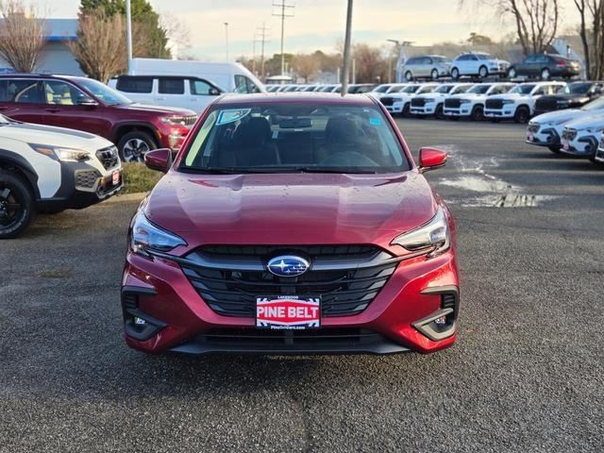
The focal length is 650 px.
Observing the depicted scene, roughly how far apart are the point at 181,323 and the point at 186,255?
35 cm

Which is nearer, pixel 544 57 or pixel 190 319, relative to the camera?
pixel 190 319

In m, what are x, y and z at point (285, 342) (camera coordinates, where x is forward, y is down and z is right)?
(3.33, 0.59, -0.08)

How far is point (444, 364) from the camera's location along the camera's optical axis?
155 inches

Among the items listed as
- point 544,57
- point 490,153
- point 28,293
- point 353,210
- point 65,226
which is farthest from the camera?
point 544,57

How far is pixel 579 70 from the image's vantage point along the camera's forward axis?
134 feet

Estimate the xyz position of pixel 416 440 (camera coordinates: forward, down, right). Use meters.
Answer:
(3.09, 1.01, 0.54)

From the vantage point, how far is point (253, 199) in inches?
149

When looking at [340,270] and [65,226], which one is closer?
[340,270]

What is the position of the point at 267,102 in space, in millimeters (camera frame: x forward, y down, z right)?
(5230, -994, -276)

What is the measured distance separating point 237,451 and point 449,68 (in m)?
47.3

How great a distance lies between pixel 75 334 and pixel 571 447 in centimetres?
312

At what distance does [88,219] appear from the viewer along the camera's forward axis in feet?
27.1

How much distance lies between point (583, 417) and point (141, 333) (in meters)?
2.33

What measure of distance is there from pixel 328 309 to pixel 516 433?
1.08 metres

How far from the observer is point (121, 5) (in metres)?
52.2

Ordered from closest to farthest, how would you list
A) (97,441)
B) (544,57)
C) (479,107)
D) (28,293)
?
(97,441) < (28,293) < (479,107) < (544,57)

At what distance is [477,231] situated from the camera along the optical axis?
7652 mm

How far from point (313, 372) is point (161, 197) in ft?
4.54

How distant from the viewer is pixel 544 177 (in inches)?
474

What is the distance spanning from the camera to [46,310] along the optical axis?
4.90 m

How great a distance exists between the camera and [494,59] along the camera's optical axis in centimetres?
4441

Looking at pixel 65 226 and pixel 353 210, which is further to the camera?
pixel 65 226
